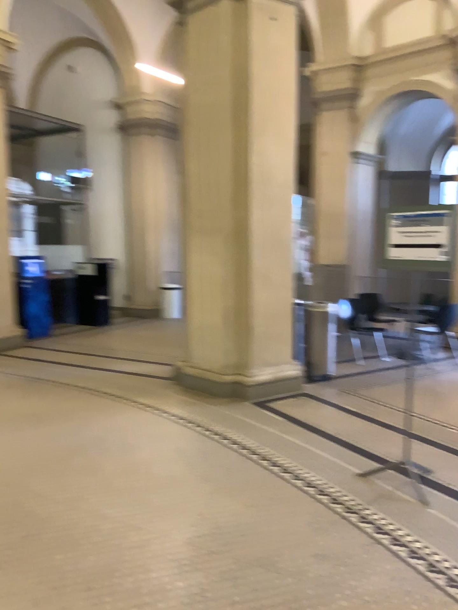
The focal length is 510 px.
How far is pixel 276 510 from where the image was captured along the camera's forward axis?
3018 mm

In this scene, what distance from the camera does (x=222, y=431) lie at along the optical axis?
14.1 ft

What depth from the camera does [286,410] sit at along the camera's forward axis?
484cm

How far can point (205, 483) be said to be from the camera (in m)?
3.34

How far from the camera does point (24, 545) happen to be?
267 centimetres

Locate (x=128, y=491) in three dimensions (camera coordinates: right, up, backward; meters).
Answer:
(-0.63, -1.22, -3.24)

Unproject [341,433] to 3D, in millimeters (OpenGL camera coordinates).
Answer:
(934, -1119, -4219)

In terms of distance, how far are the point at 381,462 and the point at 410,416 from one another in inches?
41.5

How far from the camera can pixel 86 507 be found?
3.04m

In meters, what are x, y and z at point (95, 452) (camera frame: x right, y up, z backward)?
(-1.00, -1.16, -3.84)

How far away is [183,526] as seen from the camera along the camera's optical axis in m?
2.84

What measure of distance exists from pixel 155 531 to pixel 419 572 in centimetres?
136

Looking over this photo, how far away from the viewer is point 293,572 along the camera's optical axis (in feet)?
8.08

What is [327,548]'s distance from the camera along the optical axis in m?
2.65

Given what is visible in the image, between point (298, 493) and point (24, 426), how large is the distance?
2.47m
